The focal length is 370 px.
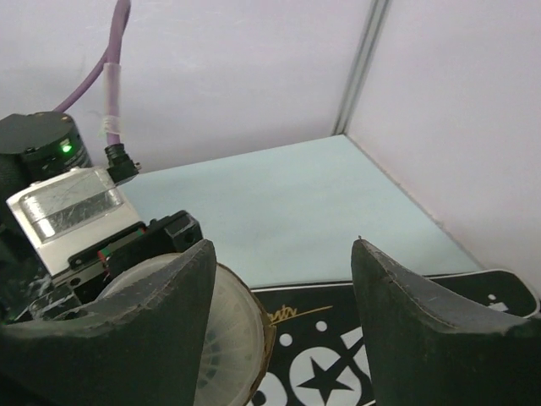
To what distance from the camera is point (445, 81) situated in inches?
28.12

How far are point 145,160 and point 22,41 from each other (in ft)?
0.994

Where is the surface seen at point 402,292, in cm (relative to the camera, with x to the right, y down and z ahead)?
(3.2, 2.2, 8.7)

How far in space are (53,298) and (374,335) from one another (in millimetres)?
167

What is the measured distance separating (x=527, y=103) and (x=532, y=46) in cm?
9.0

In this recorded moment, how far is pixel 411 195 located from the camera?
84.2 cm

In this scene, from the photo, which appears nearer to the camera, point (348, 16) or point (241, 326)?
point (241, 326)

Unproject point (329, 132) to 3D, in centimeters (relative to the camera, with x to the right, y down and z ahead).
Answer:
(16.4, -19.7, 101.2)

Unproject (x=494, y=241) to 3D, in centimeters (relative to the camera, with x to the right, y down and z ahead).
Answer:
(44.6, 7.6, 70.4)

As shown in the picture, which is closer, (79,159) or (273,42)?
(79,159)

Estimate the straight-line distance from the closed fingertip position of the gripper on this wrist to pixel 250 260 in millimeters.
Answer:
497

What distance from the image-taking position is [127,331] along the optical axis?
0.068 meters

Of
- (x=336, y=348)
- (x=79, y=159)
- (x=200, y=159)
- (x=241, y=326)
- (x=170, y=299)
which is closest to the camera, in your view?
(x=170, y=299)

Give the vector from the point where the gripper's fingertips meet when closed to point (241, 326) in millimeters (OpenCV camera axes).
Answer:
(-16, 30, -6)

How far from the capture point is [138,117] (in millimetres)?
721

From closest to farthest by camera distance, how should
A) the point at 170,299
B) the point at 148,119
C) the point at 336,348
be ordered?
the point at 170,299 → the point at 336,348 → the point at 148,119

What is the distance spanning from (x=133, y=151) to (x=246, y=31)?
33.4 cm

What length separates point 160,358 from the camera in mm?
85

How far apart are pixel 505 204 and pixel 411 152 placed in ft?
0.762

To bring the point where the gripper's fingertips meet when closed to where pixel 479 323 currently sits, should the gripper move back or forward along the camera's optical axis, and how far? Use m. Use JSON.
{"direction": "back", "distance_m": 0.085}

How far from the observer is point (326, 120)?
38.43 inches

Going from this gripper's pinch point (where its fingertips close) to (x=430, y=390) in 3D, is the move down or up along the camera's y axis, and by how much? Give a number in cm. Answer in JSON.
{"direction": "down", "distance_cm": 1.7}

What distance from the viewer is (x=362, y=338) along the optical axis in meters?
0.552

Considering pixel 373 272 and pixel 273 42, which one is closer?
pixel 373 272

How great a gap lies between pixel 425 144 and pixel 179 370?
802mm

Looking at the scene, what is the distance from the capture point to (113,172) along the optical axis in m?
0.188

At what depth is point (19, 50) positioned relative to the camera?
561 mm
